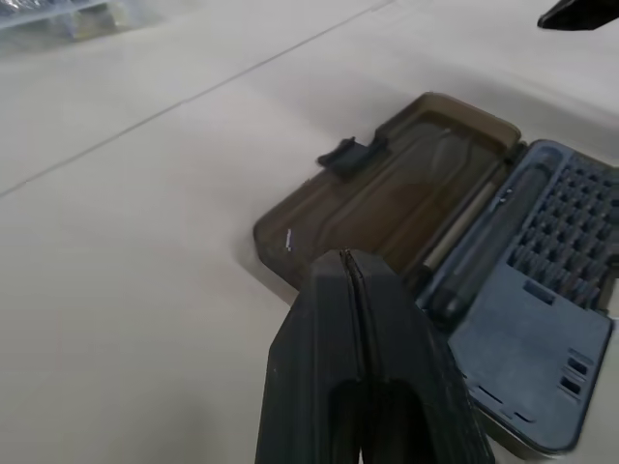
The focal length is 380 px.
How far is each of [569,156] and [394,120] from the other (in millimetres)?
117

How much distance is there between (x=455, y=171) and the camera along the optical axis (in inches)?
9.43

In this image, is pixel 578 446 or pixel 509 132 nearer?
pixel 578 446

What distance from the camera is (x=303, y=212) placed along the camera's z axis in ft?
0.677

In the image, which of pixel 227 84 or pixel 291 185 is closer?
pixel 291 185

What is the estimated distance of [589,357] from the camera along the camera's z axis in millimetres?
162

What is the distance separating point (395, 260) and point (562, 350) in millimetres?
81

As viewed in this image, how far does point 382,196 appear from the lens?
8.65 inches

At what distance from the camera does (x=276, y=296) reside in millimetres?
180

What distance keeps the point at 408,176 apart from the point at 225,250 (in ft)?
0.386

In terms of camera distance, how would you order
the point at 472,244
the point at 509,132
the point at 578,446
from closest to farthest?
1. the point at 578,446
2. the point at 472,244
3. the point at 509,132

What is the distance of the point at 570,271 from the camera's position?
19.0 cm

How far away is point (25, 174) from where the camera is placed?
0.225m

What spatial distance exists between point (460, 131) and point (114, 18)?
1.027ft

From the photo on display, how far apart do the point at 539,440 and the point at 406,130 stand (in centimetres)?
19.4

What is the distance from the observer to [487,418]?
14.5 cm

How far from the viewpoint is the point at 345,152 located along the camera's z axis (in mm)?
246

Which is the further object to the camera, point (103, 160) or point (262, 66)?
point (262, 66)

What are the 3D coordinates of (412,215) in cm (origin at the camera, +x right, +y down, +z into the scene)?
(5.7, -1.0, 21.3)

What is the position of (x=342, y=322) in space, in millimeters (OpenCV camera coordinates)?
(6, 15, 64)

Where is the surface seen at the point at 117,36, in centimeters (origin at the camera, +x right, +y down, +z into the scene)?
(-17.3, -17.9, 34.5)

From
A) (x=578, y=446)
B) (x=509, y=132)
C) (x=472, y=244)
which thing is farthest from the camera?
(x=509, y=132)

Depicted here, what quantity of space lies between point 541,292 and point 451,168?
93 millimetres
